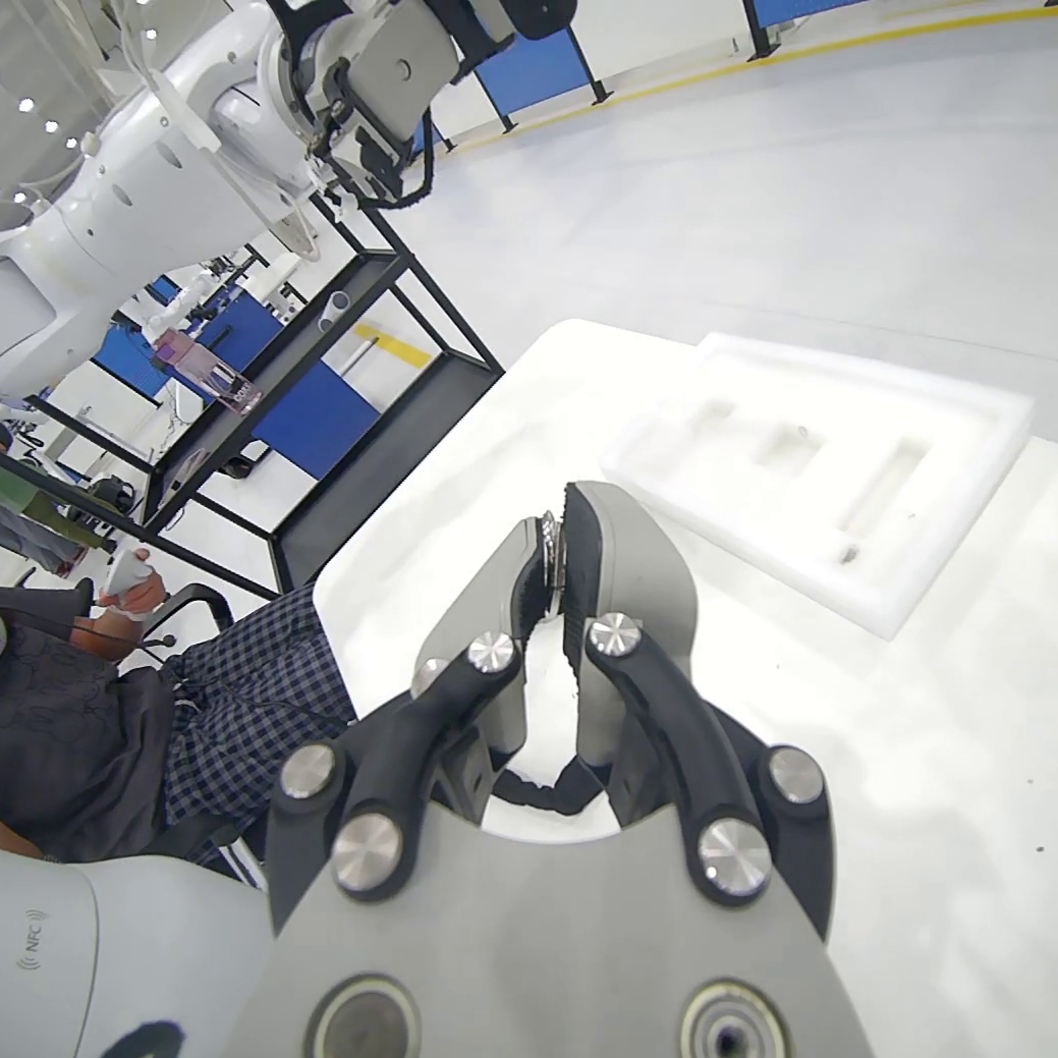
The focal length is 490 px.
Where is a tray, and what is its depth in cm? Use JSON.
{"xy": [936, 478], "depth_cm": 34.5}
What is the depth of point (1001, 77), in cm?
141.9
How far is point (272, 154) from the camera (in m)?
0.300
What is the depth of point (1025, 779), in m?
0.261
